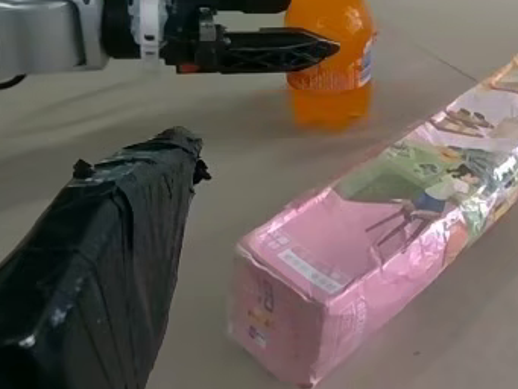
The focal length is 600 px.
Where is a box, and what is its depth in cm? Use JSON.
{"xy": [356, 249], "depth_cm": 23.1}
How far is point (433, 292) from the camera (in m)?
0.28
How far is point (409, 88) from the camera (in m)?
0.44
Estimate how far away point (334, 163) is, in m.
0.37
